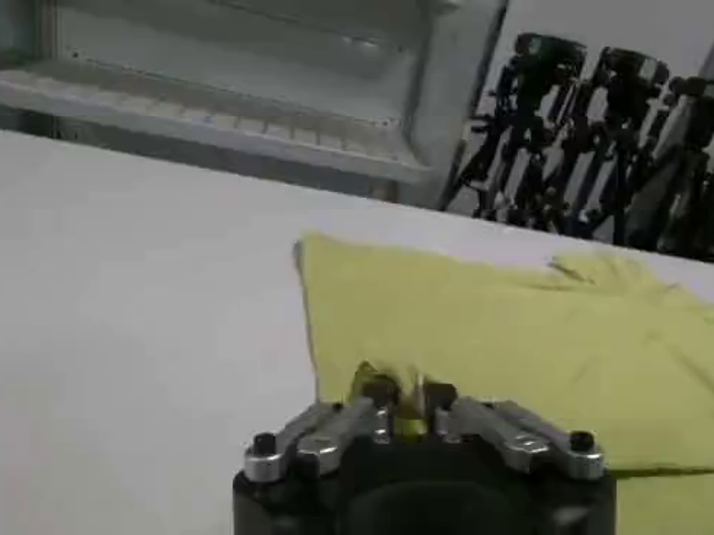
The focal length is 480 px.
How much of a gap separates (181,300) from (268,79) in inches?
43.29

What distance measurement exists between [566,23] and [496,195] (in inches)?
28.88

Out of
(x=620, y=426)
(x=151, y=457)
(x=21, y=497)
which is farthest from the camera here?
(x=620, y=426)

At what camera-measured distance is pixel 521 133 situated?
113.6cm

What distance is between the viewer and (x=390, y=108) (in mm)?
1334

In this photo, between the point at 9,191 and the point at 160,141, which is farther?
the point at 160,141

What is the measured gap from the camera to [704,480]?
25.9cm

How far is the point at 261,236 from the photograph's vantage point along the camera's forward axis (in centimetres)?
43.0

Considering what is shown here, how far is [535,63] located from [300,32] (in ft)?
1.947

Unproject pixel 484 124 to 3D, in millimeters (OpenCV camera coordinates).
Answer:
(349, -389, 1293)

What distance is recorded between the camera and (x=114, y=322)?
28.3 cm

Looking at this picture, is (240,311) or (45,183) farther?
(45,183)

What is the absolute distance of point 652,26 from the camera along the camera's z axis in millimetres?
1536

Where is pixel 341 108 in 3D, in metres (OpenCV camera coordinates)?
(-0.042, -0.439, 1.331)

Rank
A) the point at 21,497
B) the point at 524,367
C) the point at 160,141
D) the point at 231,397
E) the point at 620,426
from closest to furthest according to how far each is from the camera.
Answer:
the point at 21,497 → the point at 231,397 → the point at 620,426 → the point at 524,367 → the point at 160,141

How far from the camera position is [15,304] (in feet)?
0.916

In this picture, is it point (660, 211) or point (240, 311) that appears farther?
point (660, 211)

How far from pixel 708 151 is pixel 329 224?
1347 millimetres

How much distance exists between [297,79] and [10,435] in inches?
48.20

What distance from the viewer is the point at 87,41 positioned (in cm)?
119.5

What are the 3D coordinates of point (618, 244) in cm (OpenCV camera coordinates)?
(78.1, -6.7, 139.0)

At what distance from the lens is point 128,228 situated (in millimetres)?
387

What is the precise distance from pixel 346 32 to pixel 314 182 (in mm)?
398
